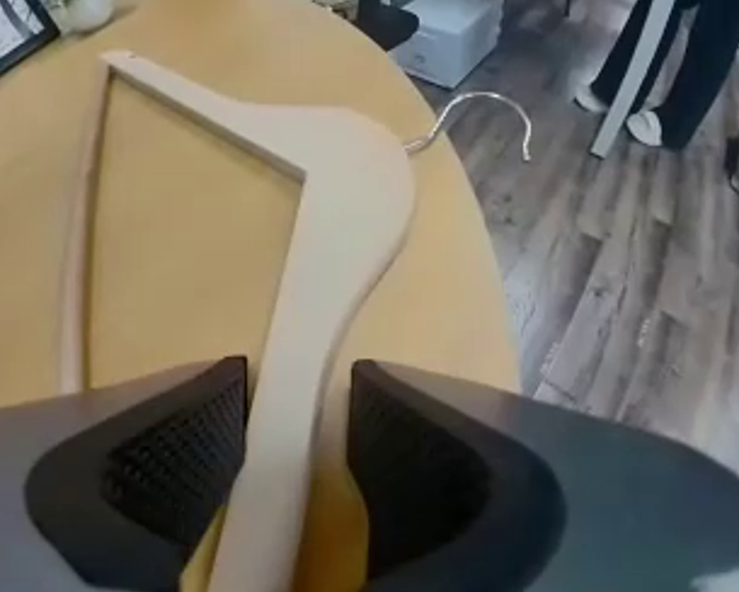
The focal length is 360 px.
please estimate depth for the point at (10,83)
8.8 in, roughly.
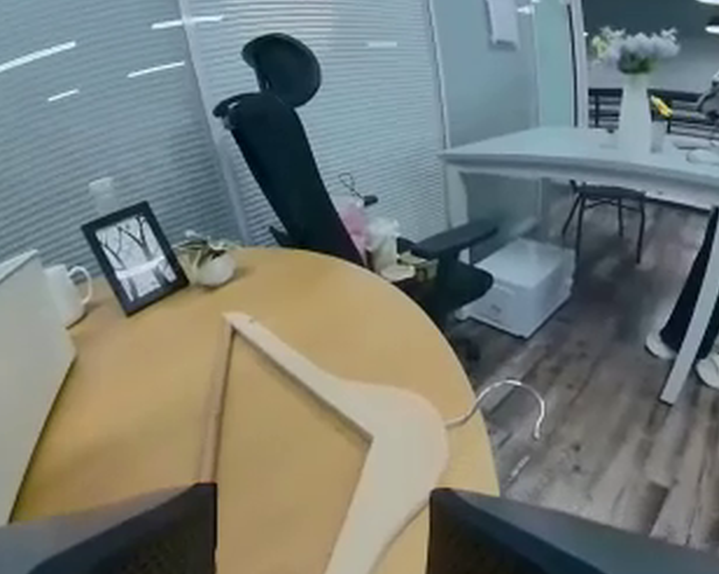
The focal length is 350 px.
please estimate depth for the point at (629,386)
41.2 in, roughly.
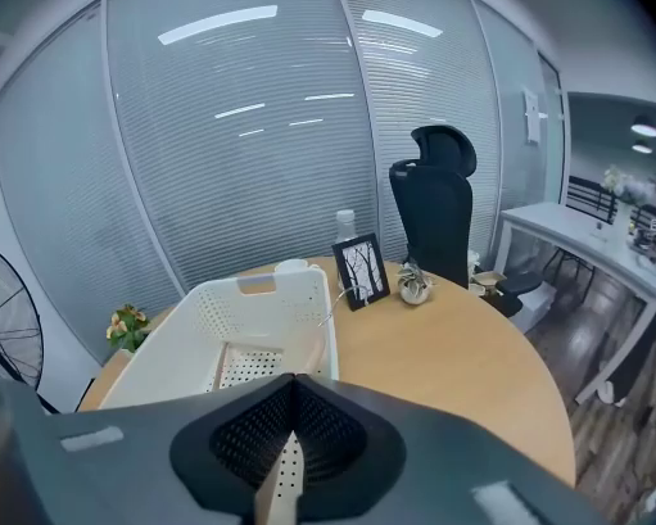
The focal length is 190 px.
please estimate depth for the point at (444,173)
19.3 in, roughly.
